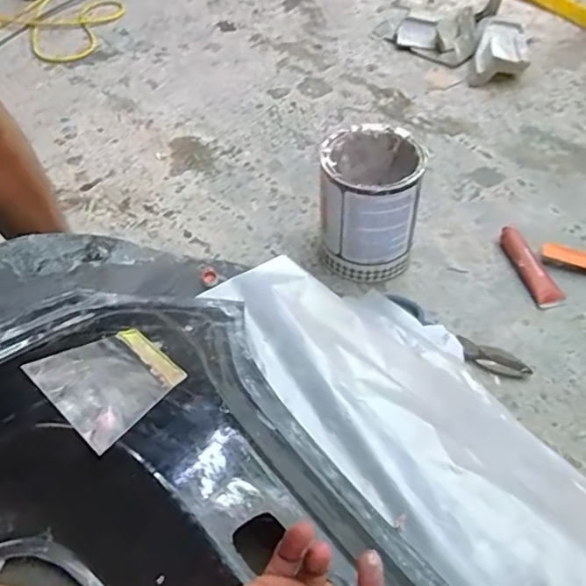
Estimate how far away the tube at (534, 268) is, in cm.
97.6
